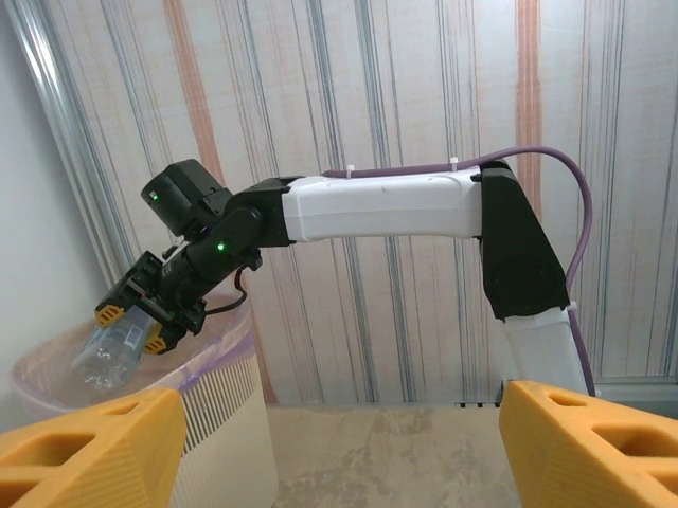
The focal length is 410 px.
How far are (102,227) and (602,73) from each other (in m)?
0.88

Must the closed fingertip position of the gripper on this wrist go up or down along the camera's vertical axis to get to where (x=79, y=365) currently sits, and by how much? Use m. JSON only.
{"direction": "down", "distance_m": 0.088}

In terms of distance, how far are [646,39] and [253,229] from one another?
593 mm

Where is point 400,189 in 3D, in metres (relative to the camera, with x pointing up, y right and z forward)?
(0.052, 0.057, 0.353)

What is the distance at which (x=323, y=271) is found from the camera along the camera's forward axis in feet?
2.50

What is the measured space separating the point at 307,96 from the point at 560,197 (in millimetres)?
432

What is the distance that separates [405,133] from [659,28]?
0.36 m

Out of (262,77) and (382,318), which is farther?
(382,318)

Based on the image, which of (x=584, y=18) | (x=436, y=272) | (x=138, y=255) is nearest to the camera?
(x=584, y=18)

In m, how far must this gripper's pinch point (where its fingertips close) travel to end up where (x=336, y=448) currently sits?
0.66

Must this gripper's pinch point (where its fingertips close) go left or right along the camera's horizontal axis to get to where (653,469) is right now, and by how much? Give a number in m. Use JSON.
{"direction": "right", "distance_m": 0.043}

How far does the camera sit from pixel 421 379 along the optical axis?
0.80 metres

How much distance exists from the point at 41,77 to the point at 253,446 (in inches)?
27.55

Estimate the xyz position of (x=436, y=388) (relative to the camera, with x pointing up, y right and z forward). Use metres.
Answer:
(-0.269, 0.200, 0.805)

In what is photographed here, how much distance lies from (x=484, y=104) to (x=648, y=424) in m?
0.63

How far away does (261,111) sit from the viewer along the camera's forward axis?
68.3 centimetres

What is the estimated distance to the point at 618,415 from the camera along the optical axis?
0.234 ft

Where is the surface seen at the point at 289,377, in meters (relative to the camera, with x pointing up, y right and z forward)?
(-0.262, -0.093, 0.858)

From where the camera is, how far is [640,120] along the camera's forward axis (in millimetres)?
591

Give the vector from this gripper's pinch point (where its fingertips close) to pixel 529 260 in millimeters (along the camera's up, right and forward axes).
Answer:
(26, 157, 240)

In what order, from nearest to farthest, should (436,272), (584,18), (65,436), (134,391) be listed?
(65,436), (134,391), (584,18), (436,272)

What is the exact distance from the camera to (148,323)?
48.2 cm

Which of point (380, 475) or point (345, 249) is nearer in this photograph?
point (380, 475)

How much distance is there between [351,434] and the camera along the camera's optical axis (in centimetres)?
70.7

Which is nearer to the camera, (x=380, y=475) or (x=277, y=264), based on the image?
(x=380, y=475)

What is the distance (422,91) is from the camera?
63.0cm

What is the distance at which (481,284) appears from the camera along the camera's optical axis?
71.7 centimetres
